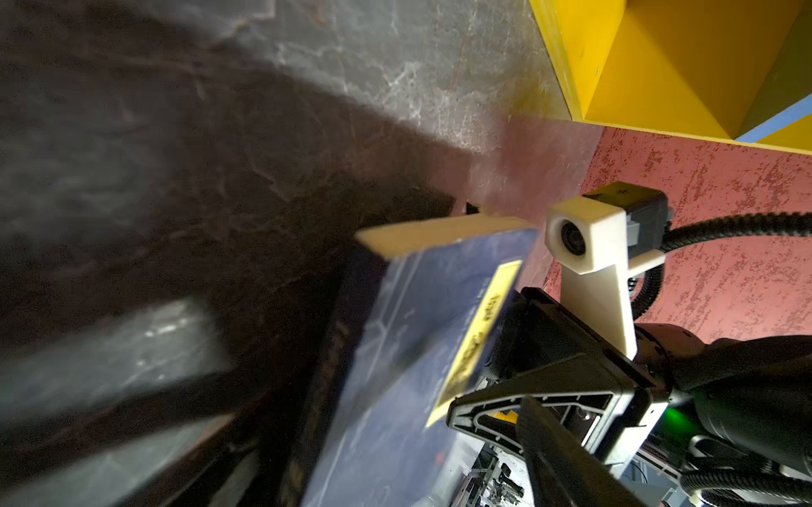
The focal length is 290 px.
### Measured only along the gripper's pointing direction, how far away from the fingertips is the yellow label at (466,360)? Reply in plain English.
4.1 cm from the fingertips.

### Estimate the distance from the fingertips to the book at (393,458). Reply in plain English.
4.3 cm away.

### Tell me whether the yellow label at (466,360) is left or right of the end effector. Reply in plain English.
It's right for the yellow label at (466,360).

